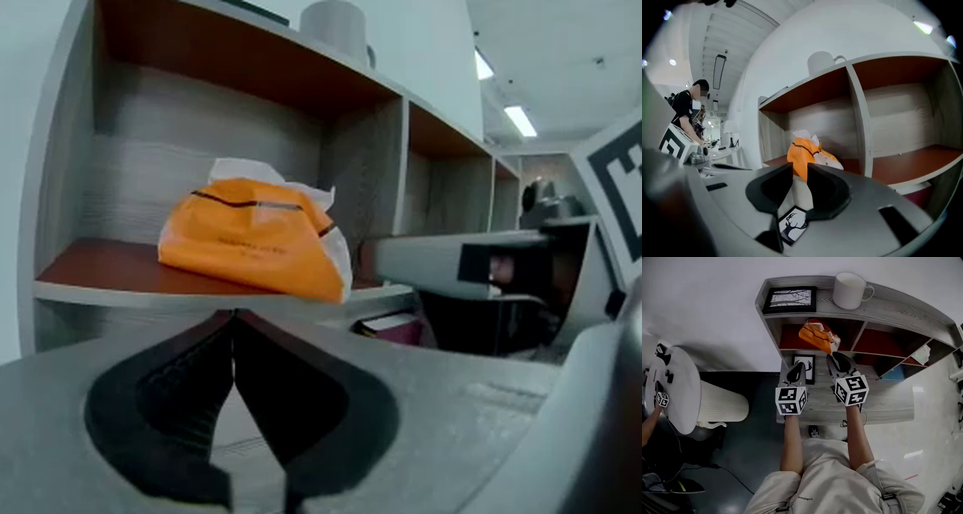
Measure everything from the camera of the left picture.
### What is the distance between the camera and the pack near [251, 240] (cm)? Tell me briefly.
Depth: 19.6cm.

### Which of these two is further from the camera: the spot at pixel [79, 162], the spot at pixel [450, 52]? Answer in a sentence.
My answer is the spot at pixel [450, 52].

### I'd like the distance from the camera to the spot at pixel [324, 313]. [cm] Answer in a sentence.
The depth is 43.7cm.

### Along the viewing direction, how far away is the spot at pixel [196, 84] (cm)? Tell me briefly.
Close to 22.3cm.

